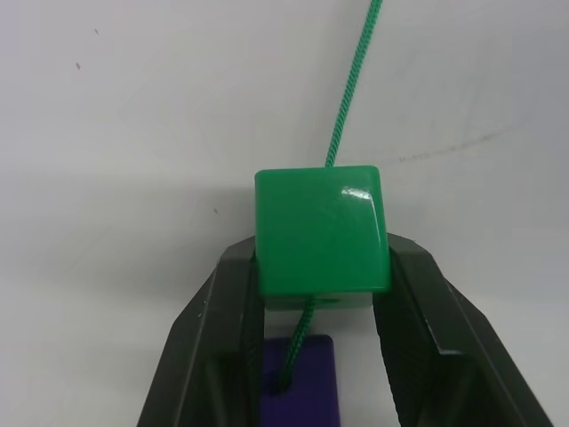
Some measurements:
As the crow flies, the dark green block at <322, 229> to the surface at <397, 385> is 37mm.
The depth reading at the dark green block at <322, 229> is 77mm.
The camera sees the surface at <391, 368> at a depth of 79mm.
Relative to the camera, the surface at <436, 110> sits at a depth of 113mm.
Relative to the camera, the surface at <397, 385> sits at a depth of 74mm.
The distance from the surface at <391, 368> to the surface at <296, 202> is 43mm.
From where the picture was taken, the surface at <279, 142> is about 115mm away.
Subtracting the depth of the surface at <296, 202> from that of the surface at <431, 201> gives 33mm.
